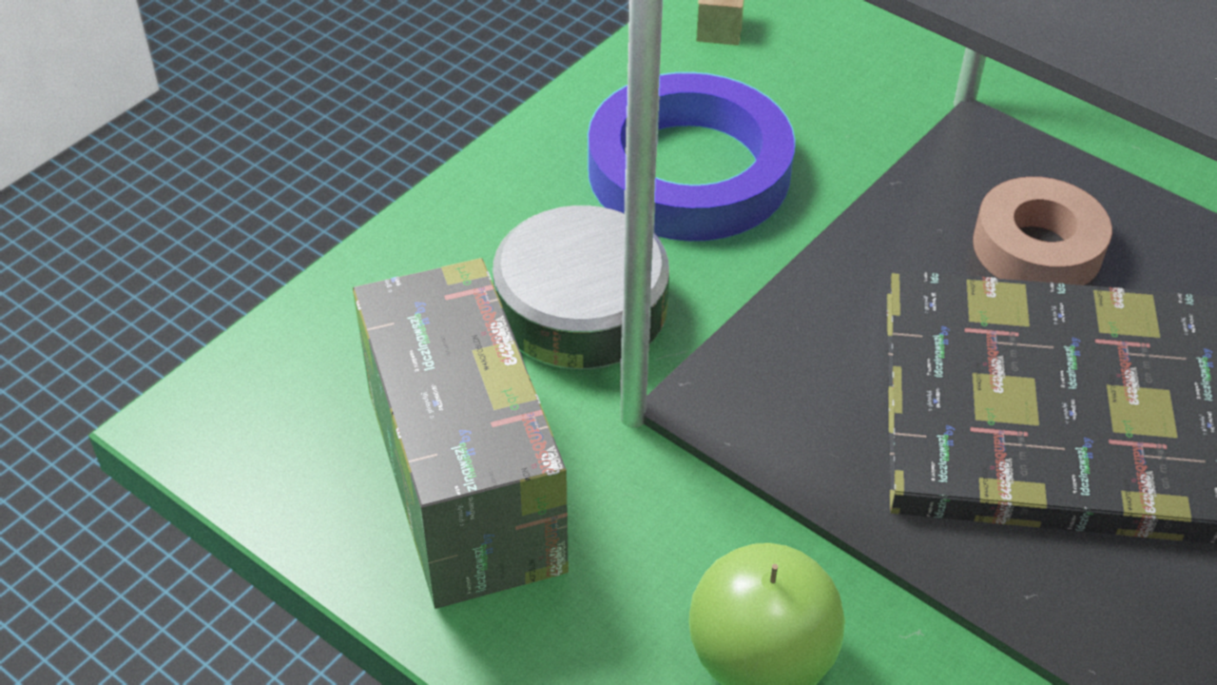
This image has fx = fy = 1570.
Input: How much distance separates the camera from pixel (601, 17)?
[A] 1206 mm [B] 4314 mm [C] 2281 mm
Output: C
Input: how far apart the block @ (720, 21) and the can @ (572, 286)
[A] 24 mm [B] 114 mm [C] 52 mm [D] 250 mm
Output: D
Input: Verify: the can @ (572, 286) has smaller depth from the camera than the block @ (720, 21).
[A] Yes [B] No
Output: A
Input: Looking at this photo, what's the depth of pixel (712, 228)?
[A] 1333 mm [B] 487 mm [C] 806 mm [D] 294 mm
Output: C
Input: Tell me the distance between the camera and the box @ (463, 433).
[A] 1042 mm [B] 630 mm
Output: B
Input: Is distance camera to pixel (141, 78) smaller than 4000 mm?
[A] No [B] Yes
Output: B
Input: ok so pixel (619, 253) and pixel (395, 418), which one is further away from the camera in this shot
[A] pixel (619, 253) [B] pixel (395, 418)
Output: A
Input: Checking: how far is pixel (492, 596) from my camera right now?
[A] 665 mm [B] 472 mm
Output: A
